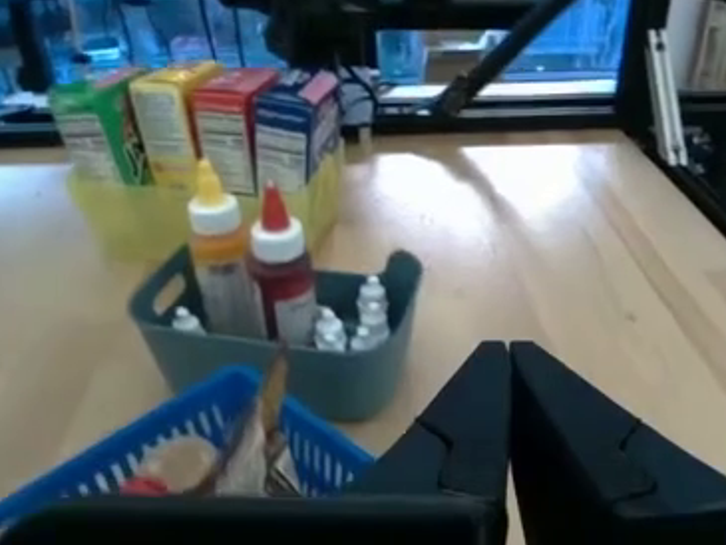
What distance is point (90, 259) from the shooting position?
20.96 inches

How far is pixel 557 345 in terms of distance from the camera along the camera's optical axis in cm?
41.1

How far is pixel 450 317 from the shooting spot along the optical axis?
443mm

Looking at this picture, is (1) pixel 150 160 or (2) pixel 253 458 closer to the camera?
(2) pixel 253 458

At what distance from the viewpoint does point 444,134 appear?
731 mm

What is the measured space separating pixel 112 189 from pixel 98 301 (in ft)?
0.269

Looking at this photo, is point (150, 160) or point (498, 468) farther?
point (150, 160)

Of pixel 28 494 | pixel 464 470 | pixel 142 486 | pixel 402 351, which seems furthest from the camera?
pixel 402 351

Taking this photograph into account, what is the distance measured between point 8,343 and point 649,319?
427mm

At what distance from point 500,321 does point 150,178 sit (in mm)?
295

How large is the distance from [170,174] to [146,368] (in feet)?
0.563

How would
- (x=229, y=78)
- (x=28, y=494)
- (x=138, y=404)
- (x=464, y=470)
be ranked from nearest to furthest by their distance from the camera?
(x=464, y=470) < (x=28, y=494) < (x=138, y=404) < (x=229, y=78)

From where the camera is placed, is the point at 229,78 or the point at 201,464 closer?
the point at 201,464

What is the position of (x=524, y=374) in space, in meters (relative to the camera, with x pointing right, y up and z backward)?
(0.023, -0.014, -0.089)

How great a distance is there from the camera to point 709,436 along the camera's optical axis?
1.111ft

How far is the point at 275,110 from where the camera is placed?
0.453 metres

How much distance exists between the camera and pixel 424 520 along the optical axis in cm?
3.5

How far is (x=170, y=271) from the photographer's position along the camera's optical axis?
411 millimetres

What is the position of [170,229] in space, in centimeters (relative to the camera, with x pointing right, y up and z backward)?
(-14.1, 3.2, -49.8)

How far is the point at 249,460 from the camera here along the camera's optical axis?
0.231 metres

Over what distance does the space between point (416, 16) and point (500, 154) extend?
190 mm

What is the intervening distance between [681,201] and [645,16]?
0.724ft

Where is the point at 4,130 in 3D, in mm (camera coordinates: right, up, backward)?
(-379, 153, -734)
